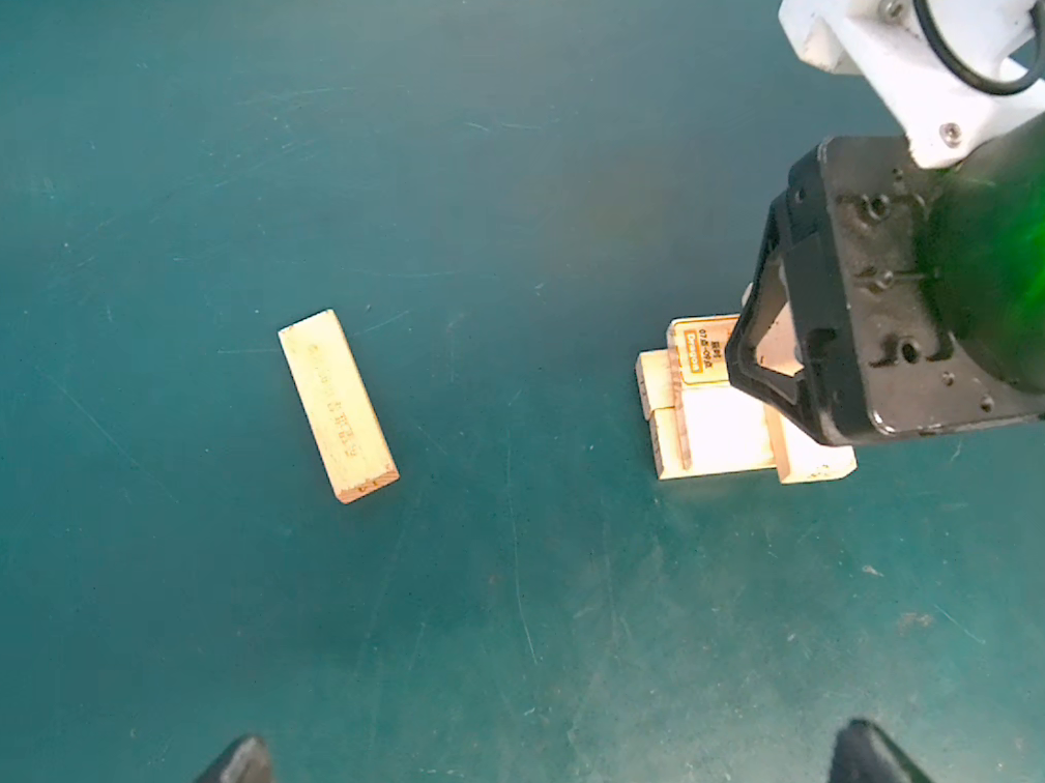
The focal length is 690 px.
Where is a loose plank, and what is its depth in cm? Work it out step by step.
Pixel: (338, 404)
Edges: (304, 320), (370, 493)
Apparent size = √((370 − 304)² + (493 − 320)²) = 185 px
Real size ≈ 7.7 cm
Depth = focal length × real size / apparent size = 690 × 7.7 / 185 = 28.7 cm
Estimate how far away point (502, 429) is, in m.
0.301
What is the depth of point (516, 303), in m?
0.322
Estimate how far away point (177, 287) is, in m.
0.322
